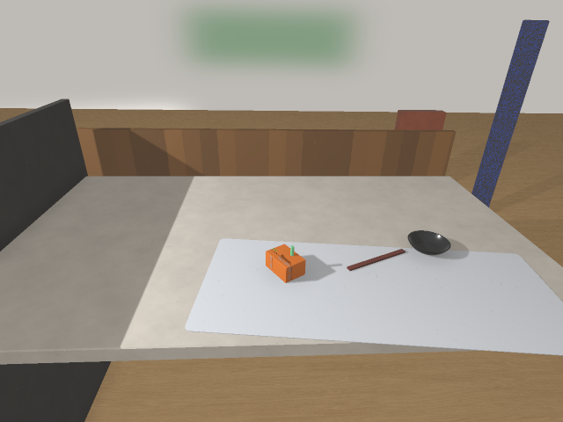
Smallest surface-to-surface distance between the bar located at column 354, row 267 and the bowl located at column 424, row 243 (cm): 2 cm
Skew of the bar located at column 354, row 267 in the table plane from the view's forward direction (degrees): 62 degrees
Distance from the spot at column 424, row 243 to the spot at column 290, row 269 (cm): 33 cm
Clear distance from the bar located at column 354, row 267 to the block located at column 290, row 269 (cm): 9 cm
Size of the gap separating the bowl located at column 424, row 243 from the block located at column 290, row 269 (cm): 24 cm
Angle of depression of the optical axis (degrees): 28 degrees
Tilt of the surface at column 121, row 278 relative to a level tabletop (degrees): 0 degrees
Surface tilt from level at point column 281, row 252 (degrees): 4 degrees
